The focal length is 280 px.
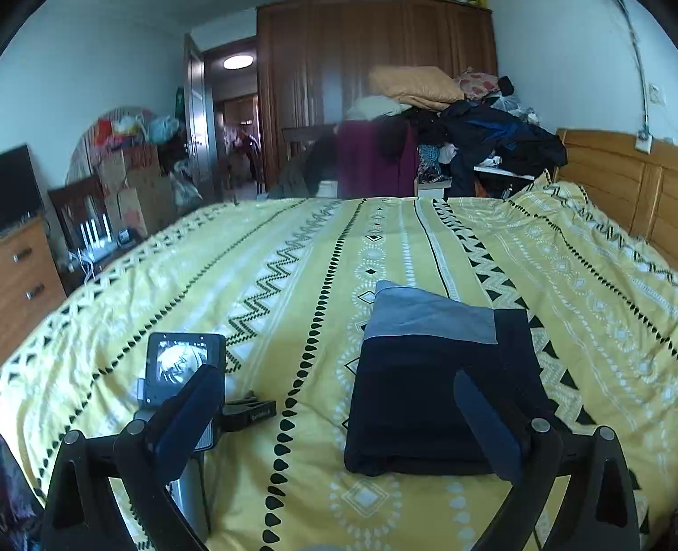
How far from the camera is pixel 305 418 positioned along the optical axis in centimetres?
31.3

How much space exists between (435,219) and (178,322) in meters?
0.877

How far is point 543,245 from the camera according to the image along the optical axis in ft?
2.257

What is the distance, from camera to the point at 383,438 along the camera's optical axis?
26.8 cm

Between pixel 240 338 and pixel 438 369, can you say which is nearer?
pixel 438 369

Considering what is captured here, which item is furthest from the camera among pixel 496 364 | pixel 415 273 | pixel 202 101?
pixel 202 101

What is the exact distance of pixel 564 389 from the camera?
290 mm

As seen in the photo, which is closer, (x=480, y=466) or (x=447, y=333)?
(x=480, y=466)

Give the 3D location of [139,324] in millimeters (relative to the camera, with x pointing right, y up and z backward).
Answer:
(-429, -100, -478)

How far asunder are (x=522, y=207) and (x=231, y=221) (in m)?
1.184

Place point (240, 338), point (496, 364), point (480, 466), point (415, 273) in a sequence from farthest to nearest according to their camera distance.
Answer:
point (415, 273)
point (240, 338)
point (496, 364)
point (480, 466)

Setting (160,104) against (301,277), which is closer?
(301,277)

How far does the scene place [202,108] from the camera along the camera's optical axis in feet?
7.211

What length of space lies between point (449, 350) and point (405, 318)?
4.15 inches

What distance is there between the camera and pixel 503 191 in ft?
4.035

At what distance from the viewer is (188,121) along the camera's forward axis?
6.751 feet

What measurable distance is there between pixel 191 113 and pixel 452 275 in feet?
8.867

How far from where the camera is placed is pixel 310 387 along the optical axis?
14.25 inches

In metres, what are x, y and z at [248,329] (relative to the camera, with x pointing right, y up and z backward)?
(-0.163, -0.096, -0.478)

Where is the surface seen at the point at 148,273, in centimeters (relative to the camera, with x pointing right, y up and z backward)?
(-57.2, 1.1, -69.3)

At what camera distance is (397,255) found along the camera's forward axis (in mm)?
716

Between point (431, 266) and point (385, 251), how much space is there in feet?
0.455

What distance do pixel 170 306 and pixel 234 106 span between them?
8.990 feet
